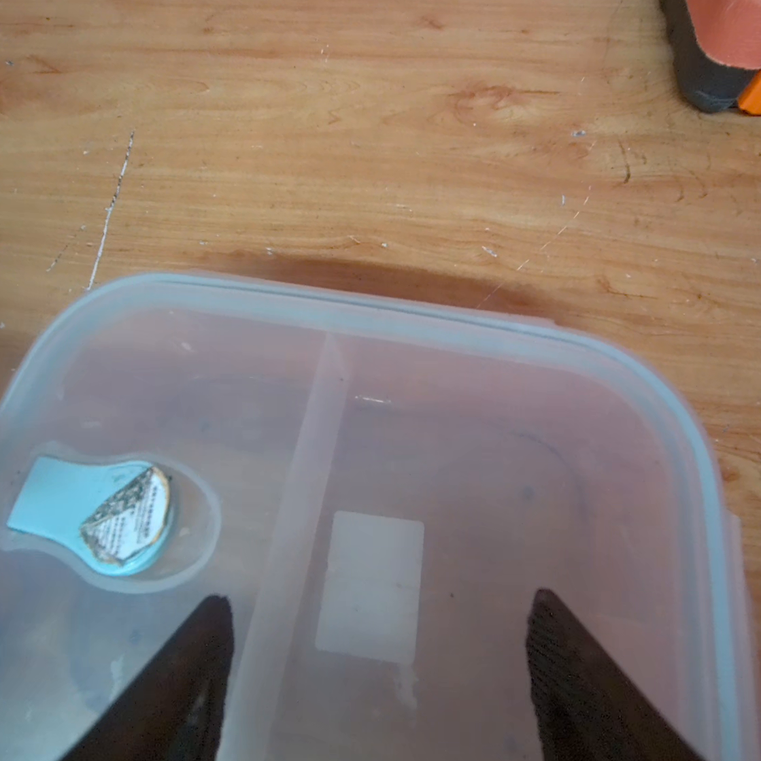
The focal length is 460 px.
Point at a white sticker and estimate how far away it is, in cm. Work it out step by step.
Pixel: (374, 556)
Opposite edges: (324, 580), (419, 594)
Size in pixels = √((419 - 324)² + (594 - 580)²) = 96 px
Physical size ≈ 3.5 cm
Depth = focal length × physical size / size in pixels = 460 × 3.5 / 96 = 16.8 cm
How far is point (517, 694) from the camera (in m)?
0.153
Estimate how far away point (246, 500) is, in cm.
18.5
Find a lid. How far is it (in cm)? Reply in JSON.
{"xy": [356, 462], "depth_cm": 18.7}
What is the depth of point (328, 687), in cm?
15.7
